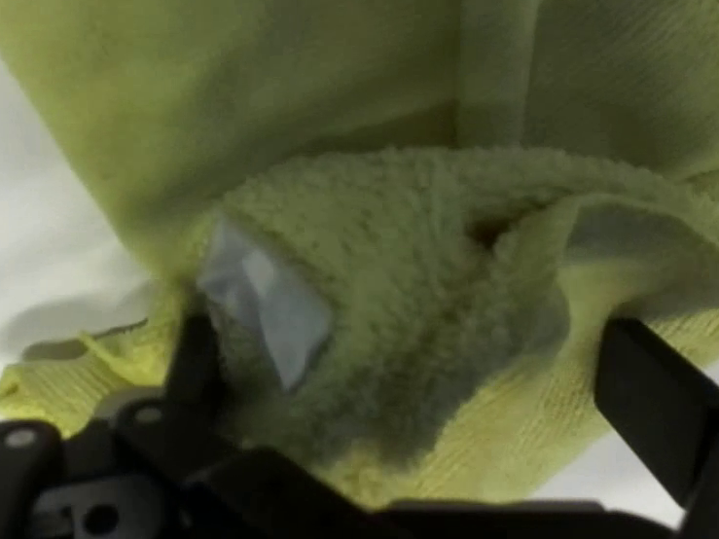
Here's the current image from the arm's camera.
Could you estimate how far the towel at pixel (273, 37) is from the camera? -> From the look of it, the towel at pixel (273, 37) is 13.6 cm from the camera.
Please tell me the depth of the pale tag at pixel (277, 309) as seen from the camera. -> The image puts the pale tag at pixel (277, 309) at a depth of 13.6 cm.
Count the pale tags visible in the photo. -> There is one pale tag in view.
I need the actual distance from the spot at (338, 466) to the pale tag at pixel (277, 309), not the on-screen one. -> The actual distance between the spot at (338, 466) and the pale tag at pixel (277, 309) is close to 3.3 cm.
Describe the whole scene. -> A yellowish, fuzzy cloth lies crumpled on a white surface, with a small pale tag on it. Dark gripper parts reach in along the bottom of the view. The picture is slightly blurry, and parts of the cloth are in shadow.
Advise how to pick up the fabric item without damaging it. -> Pinch a thick fold of the cloth gently and lift slowly, so the fabric doesn't snag or its label get pulled.
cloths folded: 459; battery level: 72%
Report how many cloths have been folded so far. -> So far, 459 cloths have been folded.
